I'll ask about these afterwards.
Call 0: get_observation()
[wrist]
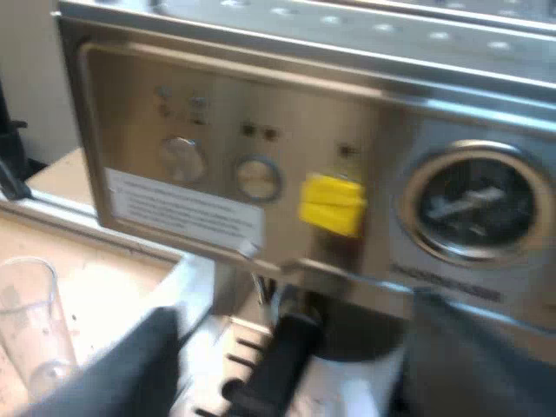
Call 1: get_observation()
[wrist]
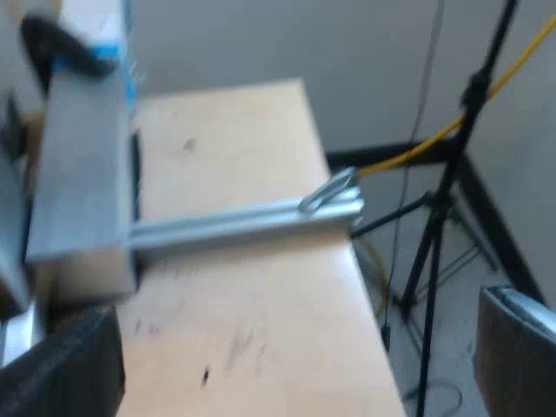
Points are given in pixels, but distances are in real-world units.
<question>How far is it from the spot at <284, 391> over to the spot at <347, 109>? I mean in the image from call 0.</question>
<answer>The distance is about 11.4 cm.</answer>
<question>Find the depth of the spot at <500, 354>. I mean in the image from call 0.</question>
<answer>Roughly 9.4 cm from the viewpoint.</answer>
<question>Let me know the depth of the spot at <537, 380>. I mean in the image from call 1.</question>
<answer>Around 8.1 cm.</answer>
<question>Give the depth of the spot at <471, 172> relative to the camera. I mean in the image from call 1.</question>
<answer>Estimated at 157.3 cm.</answer>
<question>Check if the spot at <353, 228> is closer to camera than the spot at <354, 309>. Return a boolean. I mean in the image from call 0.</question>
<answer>true</answer>
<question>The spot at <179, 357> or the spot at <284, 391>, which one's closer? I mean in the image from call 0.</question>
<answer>The spot at <179, 357>, I think.</answer>
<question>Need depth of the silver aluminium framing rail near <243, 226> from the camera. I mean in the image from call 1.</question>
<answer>About 54.3 cm.</answer>
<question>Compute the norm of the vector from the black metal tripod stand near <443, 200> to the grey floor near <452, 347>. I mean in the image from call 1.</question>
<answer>About 48.0 cm, straight-line.</answer>
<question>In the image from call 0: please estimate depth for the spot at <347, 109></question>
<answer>Maybe 16.7 cm.</answer>
